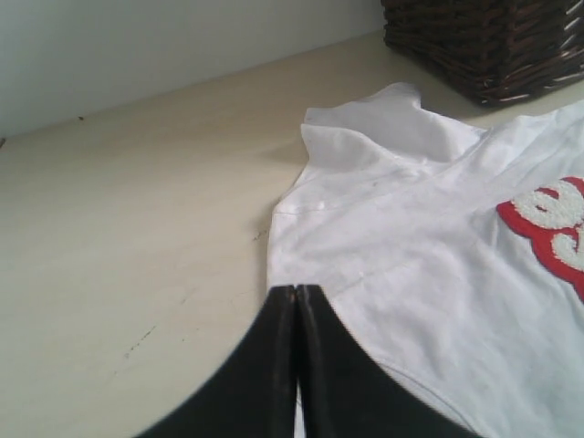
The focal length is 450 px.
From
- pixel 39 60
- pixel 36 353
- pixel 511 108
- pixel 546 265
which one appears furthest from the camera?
pixel 39 60

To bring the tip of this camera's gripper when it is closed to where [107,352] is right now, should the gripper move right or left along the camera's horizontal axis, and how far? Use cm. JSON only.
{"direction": "left", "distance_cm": 13.1}

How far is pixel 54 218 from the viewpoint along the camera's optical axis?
0.47 meters

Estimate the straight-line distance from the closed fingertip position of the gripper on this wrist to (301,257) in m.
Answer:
0.23

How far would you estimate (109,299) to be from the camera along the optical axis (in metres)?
0.36

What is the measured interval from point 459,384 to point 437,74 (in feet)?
1.18

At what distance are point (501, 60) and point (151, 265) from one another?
13.84 inches

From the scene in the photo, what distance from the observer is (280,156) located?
46.1cm

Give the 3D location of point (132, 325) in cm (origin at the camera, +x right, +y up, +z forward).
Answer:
(-11.6, -9.3, 33.3)

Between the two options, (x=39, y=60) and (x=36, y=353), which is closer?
(x=36, y=353)

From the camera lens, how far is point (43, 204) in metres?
0.50

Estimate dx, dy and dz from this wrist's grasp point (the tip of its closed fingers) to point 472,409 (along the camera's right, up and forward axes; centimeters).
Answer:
(9.1, -7.6, 11.2)

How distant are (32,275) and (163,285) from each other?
13.9cm

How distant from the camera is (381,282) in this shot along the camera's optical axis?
0.30 m

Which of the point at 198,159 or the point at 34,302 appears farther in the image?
the point at 198,159

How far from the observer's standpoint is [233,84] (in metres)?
0.63

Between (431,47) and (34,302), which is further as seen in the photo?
(431,47)

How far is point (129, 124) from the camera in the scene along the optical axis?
60.4cm

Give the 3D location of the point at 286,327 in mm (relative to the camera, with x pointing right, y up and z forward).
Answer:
(-1, -26, 92)

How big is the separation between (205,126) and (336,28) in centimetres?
24.2

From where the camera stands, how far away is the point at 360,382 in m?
0.07

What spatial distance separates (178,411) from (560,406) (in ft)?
0.74

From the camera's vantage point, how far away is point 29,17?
0.56 m

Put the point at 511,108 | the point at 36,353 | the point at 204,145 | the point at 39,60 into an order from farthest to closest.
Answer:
1. the point at 39,60
2. the point at 204,145
3. the point at 511,108
4. the point at 36,353

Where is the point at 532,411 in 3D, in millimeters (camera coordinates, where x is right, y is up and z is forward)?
(119, -104, 222)

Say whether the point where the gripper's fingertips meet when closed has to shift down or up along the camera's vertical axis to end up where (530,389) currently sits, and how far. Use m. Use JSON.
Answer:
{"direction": "down", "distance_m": 0.065}

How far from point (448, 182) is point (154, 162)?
32.0 cm
